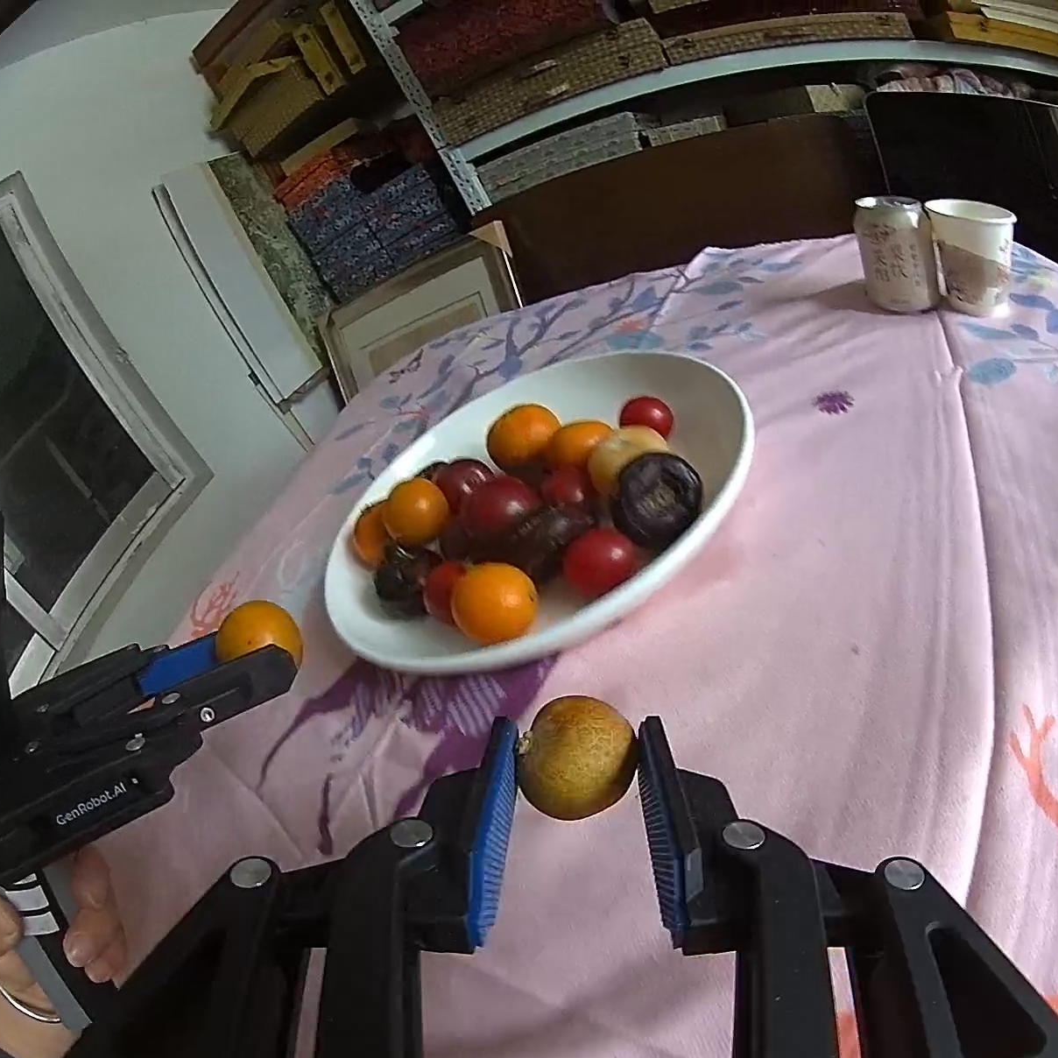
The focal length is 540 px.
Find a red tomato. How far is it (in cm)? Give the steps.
Location: (602, 559)
Opposite edges: (568, 581), (630, 540)
Span in pixels = sqrt((630 - 568)**2 + (581 - 540)**2) = 74 px
True span ~ 3.1 cm
Depth = focal length * true span / span in pixels = 540 * 3.1 / 74 = 22.6 cm
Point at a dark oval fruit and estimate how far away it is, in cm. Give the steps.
Location: (655, 500)
Opposite edges: (621, 532), (689, 464)
Span in pixels = sqrt((689 - 621)**2 + (532 - 464)**2) = 96 px
True span ~ 4.2 cm
Depth = focal length * true span / span in pixels = 540 * 4.2 / 96 = 23.6 cm
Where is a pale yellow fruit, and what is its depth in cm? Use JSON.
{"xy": [577, 757], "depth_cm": 10.4}
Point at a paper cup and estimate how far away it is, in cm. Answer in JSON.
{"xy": [971, 235], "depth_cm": 23.7}
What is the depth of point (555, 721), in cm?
11.1
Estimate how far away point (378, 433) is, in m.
0.527
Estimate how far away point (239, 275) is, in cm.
109.5
